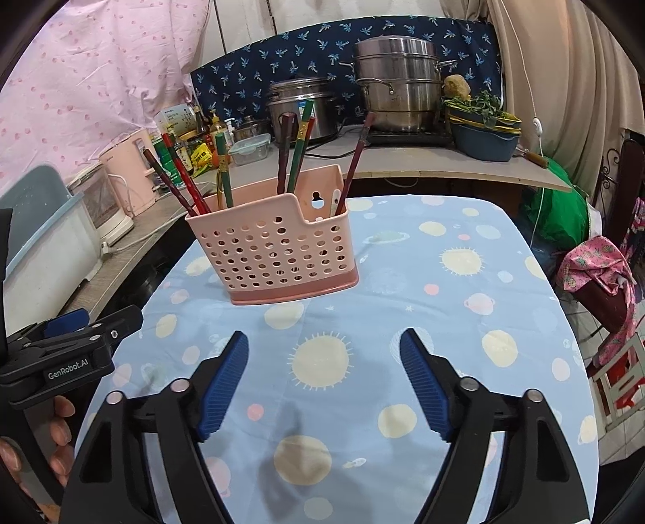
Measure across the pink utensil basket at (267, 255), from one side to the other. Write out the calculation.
Actual size ≈ 16.0 cm
Edge pixels: (260, 181), (287, 300)
Apparent size = √((287 − 260)² + (300 − 181)²) = 122 px
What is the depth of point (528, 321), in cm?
22.4
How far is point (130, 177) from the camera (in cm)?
53.8
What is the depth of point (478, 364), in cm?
20.8
